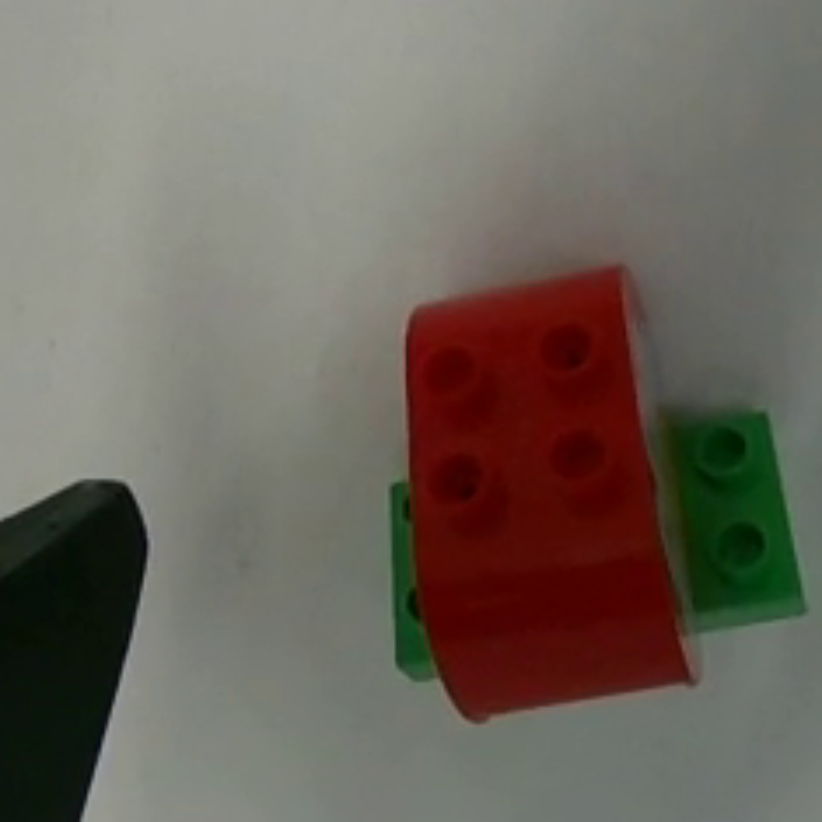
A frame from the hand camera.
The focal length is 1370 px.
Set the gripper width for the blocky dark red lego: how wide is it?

31 mm

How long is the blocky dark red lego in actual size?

57 mm

